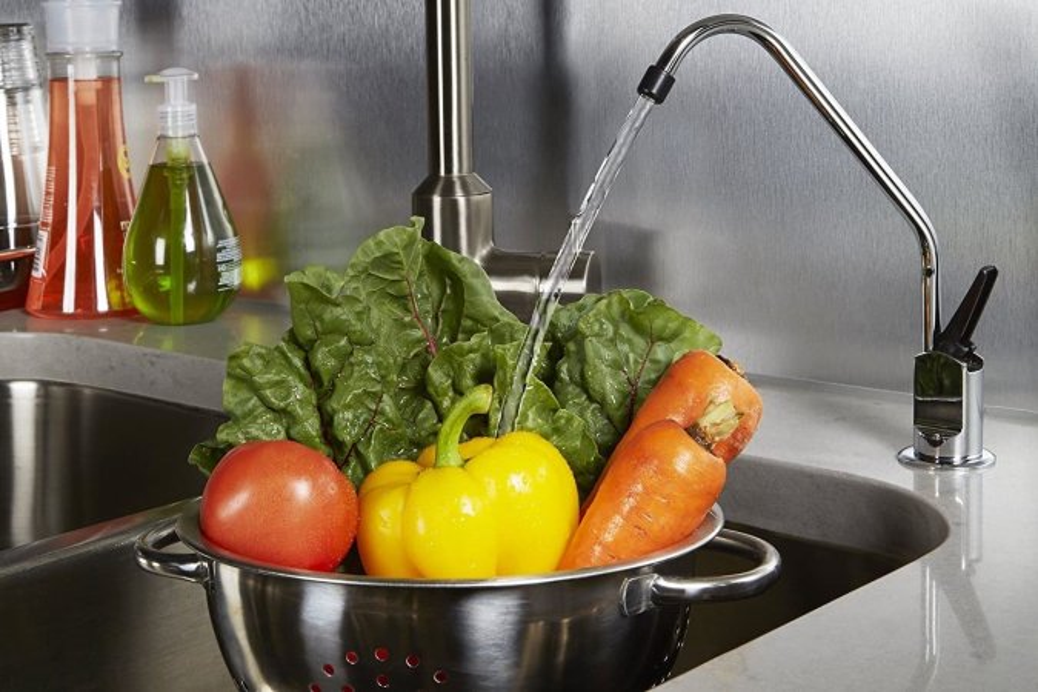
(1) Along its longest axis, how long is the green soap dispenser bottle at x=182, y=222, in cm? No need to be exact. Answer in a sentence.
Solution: It measures roughly 18 cm.
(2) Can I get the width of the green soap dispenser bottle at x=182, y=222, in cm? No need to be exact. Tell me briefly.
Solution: Approximately 7 cm.
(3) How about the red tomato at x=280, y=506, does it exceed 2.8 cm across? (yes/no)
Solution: yes
